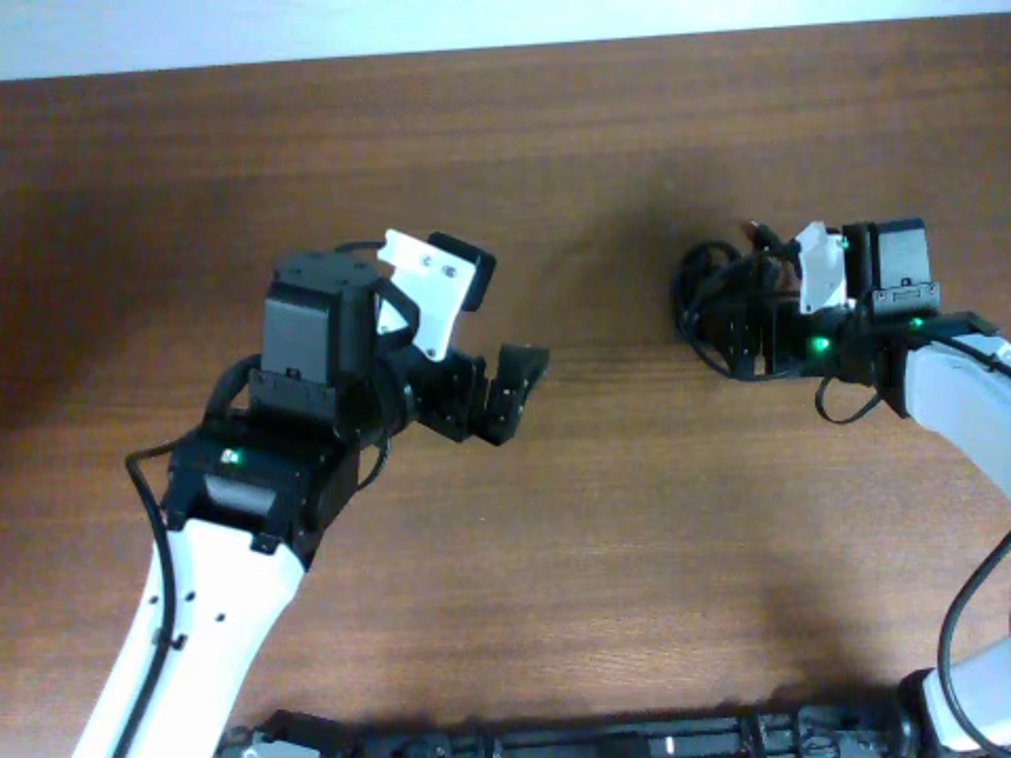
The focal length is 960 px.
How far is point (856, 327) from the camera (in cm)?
75.9
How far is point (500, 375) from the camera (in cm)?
64.1
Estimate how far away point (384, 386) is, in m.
0.589
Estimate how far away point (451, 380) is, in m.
0.629
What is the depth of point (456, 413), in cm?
63.7
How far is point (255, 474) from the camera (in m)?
0.488
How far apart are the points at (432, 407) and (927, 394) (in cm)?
32.4
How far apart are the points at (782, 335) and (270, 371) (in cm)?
45.1
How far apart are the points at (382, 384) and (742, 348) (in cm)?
35.5
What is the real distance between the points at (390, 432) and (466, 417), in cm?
5.4
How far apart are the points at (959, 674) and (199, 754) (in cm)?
47.5
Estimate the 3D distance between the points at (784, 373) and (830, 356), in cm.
4.8
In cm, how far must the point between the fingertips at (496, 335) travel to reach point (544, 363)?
5.3
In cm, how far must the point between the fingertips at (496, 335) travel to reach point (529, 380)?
5.6
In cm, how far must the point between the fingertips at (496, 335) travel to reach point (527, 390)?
6.5
